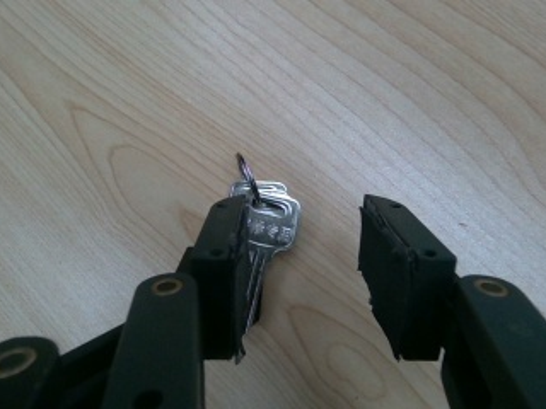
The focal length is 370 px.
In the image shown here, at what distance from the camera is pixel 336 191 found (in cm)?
14.3

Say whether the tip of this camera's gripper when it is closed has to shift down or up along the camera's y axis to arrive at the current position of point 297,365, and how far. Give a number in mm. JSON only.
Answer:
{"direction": "down", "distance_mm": 54}

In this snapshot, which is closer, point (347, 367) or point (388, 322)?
point (388, 322)

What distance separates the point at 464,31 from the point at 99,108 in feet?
0.505

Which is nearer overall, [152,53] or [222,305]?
[222,305]

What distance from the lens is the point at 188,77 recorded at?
15.7 centimetres

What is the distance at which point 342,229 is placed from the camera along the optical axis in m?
0.142

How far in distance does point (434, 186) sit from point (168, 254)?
0.107 metres

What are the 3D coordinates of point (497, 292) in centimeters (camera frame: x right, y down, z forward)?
(4.2, 1.6, 6.8)

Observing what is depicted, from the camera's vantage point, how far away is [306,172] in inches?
5.75

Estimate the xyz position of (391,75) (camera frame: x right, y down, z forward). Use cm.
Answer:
(4.7, -5.1, 14.6)

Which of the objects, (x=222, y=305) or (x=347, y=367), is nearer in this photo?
(x=222, y=305)

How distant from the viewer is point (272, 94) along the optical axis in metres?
0.151

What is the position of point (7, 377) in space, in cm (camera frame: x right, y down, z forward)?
(-3.6, 2.3, 5.0)

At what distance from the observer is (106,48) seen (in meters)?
0.164

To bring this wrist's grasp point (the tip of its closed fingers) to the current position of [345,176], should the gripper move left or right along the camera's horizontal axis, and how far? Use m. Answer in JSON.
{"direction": "right", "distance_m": 0.019}

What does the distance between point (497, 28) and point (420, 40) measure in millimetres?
29

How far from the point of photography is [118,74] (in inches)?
6.38

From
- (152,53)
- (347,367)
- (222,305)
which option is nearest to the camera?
(222,305)

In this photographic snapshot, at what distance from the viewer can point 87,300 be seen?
5.98 inches

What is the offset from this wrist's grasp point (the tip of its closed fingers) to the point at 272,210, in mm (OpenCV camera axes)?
(-9, -4, 24)

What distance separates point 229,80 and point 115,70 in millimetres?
52

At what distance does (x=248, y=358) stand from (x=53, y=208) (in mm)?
104

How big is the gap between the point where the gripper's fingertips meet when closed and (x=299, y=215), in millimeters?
24

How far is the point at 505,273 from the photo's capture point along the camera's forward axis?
0.132 meters

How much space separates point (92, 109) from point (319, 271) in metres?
0.119

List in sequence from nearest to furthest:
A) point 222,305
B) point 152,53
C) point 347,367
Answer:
point 222,305 < point 347,367 < point 152,53
